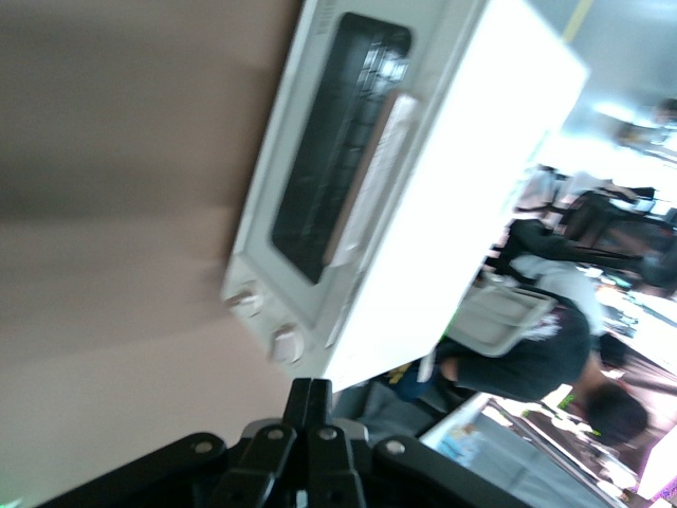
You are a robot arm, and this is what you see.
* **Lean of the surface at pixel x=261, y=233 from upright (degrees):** 5
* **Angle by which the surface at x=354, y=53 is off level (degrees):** 45
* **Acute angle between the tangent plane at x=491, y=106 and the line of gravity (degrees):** 89
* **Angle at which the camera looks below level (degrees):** 35
